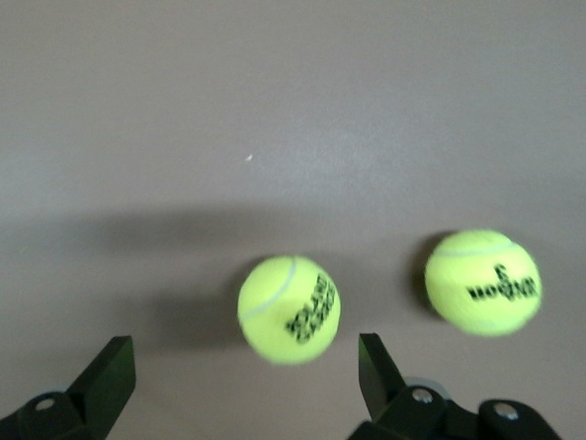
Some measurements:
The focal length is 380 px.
**Question:** The tennis ball located at <288, 310> — how far ahead of the fingertips along the approach axis?
**Answer:** 6.2 cm

**Question:** Which way is the tennis ball located at <288, 310> from the gripper, left or right?
**Answer:** right

